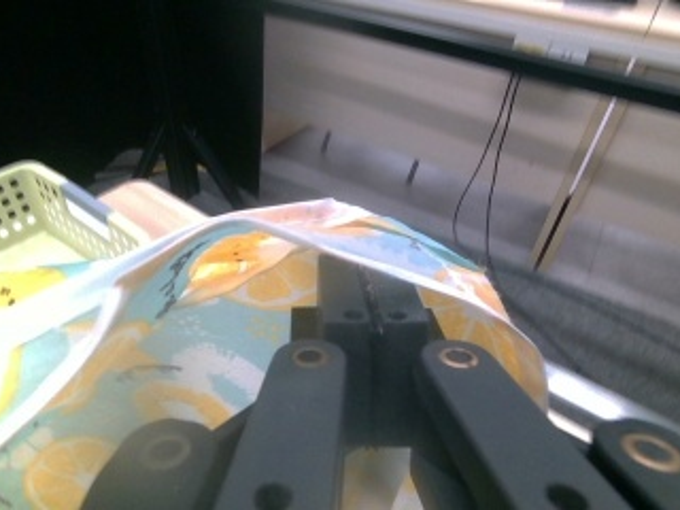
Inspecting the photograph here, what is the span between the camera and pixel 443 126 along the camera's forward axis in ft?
4.549

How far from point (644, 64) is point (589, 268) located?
72.2 cm

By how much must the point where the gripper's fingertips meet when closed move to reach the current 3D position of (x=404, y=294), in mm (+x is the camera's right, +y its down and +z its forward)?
(10, 1, -21)

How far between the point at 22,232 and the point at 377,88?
3.806ft

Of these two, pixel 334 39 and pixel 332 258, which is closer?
pixel 332 258

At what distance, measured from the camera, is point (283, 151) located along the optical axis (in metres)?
1.980

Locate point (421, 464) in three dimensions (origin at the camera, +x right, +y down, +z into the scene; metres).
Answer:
(0.012, 0.032, 0.071)

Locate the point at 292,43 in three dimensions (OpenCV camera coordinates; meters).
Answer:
(-0.157, -0.686, 1.486)

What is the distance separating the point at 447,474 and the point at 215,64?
4.434ft

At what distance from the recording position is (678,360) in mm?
1286

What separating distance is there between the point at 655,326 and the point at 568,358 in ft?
1.027

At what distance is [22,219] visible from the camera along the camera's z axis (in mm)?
472

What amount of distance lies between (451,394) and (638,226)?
1460 millimetres

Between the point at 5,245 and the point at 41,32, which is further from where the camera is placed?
the point at 41,32

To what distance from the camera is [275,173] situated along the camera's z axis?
6.106 feet

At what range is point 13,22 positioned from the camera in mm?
1002

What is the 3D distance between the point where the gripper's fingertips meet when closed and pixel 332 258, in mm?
10

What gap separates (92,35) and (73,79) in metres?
0.131

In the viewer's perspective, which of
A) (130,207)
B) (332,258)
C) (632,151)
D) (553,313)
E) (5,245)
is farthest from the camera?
(553,313)

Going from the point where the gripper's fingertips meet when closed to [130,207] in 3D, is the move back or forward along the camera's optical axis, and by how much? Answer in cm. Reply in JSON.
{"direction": "forward", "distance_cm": 45.3}

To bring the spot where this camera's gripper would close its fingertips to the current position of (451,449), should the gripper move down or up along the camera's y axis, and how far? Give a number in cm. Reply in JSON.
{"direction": "down", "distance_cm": 1.8}

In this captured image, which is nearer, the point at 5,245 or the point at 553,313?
the point at 5,245

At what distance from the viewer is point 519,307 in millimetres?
1399

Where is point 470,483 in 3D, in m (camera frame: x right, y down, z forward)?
(0.015, 0.026, 0.054)

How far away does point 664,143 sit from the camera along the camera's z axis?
1146 mm

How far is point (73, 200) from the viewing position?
426mm

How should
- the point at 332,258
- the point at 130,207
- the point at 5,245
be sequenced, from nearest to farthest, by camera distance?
the point at 332,258 → the point at 5,245 → the point at 130,207
